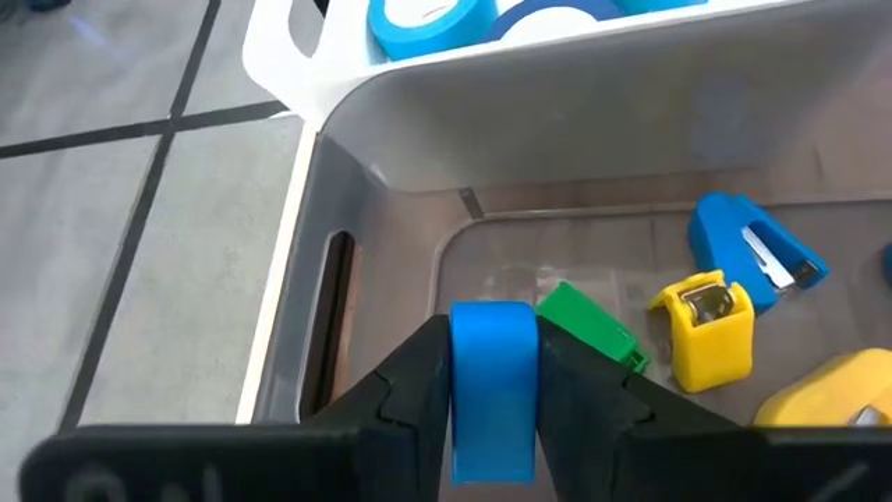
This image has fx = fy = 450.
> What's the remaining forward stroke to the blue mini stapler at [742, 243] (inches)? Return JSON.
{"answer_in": 1.5}
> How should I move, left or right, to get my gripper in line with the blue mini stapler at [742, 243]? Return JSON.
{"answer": "right"}
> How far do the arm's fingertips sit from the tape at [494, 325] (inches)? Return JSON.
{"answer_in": 0.8}
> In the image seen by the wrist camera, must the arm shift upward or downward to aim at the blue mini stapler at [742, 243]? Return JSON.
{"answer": "up"}
